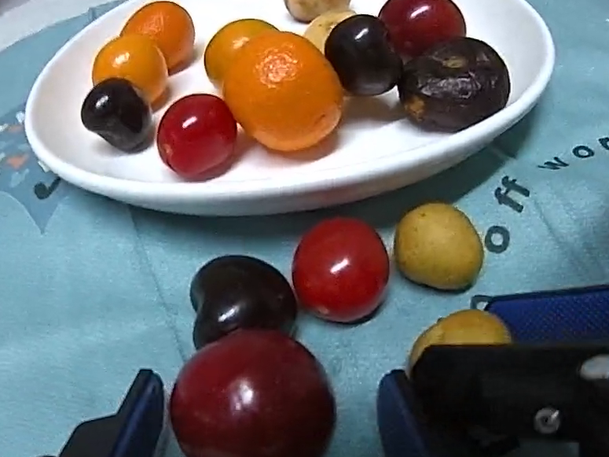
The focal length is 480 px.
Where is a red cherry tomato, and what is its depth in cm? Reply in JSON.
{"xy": [339, 268], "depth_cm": 13.0}
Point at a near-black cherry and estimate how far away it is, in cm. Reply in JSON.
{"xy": [242, 299], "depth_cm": 12.8}
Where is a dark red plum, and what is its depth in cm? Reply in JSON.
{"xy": [253, 410], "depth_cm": 9.4}
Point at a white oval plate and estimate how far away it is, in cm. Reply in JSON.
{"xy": [519, 101], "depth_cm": 13.9}
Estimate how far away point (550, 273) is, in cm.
13.3
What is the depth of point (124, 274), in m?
0.164
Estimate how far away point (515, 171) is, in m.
0.159
